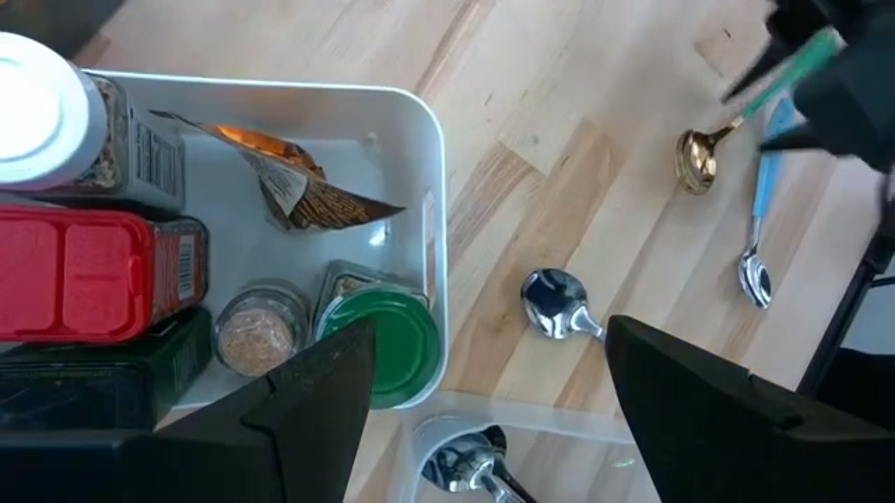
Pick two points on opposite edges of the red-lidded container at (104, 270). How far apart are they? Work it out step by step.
Physical size ~ 4.8 cm
Opposite edges: (102, 343), (104, 211)
Size in the image = sqrt((104 - 102)**2 + (343 - 211)**2) = 132 px
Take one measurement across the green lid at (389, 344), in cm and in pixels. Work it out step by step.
Physical size ~ 4.4 cm
Opposite edges: (352, 292), (421, 389)
Size in the image = sqrt((421 - 352)**2 + (389 - 292)**2) = 119 px
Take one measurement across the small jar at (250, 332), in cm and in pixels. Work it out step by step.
Physical size ~ 4.9 cm
Opposite edges: (217, 354), (304, 298)
Size in the image = sqrt((304 - 217)**2 + (354 - 298)**2) = 103 px
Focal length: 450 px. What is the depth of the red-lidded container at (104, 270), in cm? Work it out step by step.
Distance from the camera = focal length * physical size / size in the image = 450 * 4.8 / 132 = 16.4 cm
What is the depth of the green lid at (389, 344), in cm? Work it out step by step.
Distance from the camera = focal length * physical size / size in the image = 450 * 4.4 / 119 = 16.6 cm
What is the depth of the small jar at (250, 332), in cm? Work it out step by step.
Distance from the camera = focal length * physical size / size in the image = 450 * 4.9 / 103 = 21.4 cm
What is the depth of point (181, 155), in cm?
23.6
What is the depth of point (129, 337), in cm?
16.5
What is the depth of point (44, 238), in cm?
15.5
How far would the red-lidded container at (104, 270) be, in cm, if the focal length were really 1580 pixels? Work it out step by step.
Distance from the camera = focal length * physical size / size in the image = 1580 * 4.8 / 132 = 57.5 cm
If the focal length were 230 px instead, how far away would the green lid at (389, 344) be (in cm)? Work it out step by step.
Distance from the camera = focal length * physical size / size in the image = 230 * 4.4 / 119 = 8.5 cm
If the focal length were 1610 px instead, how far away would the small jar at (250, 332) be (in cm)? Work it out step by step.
Distance from the camera = focal length * physical size / size in the image = 1610 * 4.9 / 103 = 76.6 cm
